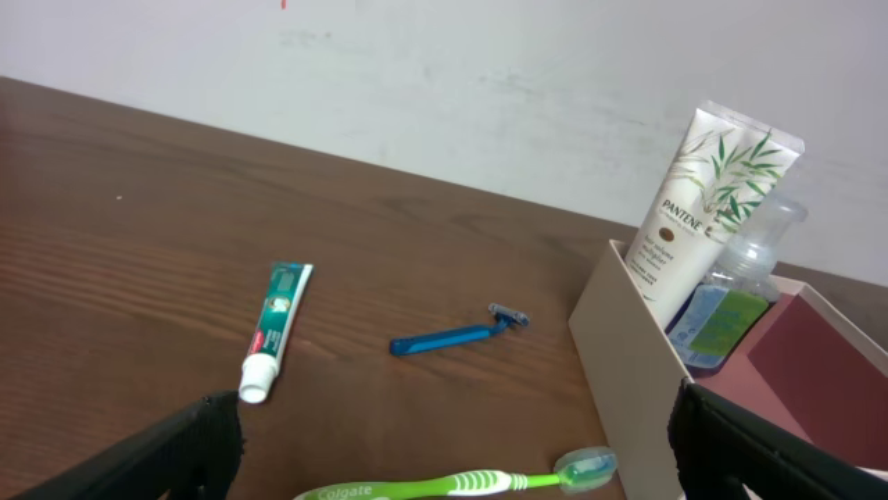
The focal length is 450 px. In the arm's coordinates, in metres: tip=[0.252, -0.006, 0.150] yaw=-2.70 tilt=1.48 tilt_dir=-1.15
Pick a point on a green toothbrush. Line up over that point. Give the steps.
Green toothbrush: at (587, 465)
Spot straight below the gripper: below the image
Offset right in the image: about 0.126 m
Offset up in the image: about 0.098 m
Image right, in the arm's axes = (cos(yaw), sin(yaw)) = (cos(-2.70), sin(-2.70)) = (-0.904, -0.427)
Image up, in the arm's axes = (-sin(yaw), cos(yaw)) = (0.427, -0.904)
Move = offset right * image right + offset up * image up = 0.126 * (-0.904, -0.427) + 0.098 * (0.427, -0.904) = (-0.072, -0.142) m
Goal = tip + move = (0.252, -0.006) + (-0.072, -0.142) = (0.180, -0.148) m
Length of the move = sqrt((-0.072)^2 + (-0.142)^2) = 0.159 m
Lined up before moving (within 0.02 m)? 0.159 >= 0.02, so no
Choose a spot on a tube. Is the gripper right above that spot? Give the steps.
Tube: at (736, 157)
Spot straight below the gripper: below the image
Offset right in the image: about 0.176 m
Offset up in the image: about 0.203 m
Image right, in the arm's axes = (cos(yaw), sin(yaw)) = (cos(-2.70), sin(-2.70)) = (-0.904, -0.427)
Image up, in the arm's axes = (-sin(yaw), cos(yaw)) = (0.427, -0.904)
Move = offset right * image right + offset up * image up = 0.176 * (-0.904, -0.427) + 0.203 * (0.427, -0.904) = (-0.072, -0.259) m
Goal = tip + move = (0.252, -0.006) + (-0.072, -0.259) = (0.180, -0.265) m
Length of the move = sqrt((-0.072)^2 + (-0.259)^2) = 0.269 m
Lined up (within 0.02 m)? 0.269 >= 0.02, so no
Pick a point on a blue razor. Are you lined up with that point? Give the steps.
Blue razor: at (405, 346)
Spot straight below the gripper: below the image
Offset right in the image: about 0.010 m
Offset up in the image: about 0.181 m
Image right, in the arm's axes = (cos(yaw), sin(yaw)) = (cos(-2.70), sin(-2.70)) = (-0.904, -0.427)
Image up, in the arm's axes = (-sin(yaw), cos(yaw)) = (0.427, -0.904)
Move = offset right * image right + offset up * image up = 0.010 * (-0.904, -0.427) + 0.181 * (0.427, -0.904) = (0.068, -0.168) m
Goal = tip + move = (0.252, -0.006) + (0.068, -0.168) = (0.320, -0.174) m
Length of the move = sqrt(0.068^2 + (-0.168)^2) = 0.181 m
Lined up (within 0.02 m)? 0.181 >= 0.02, so no
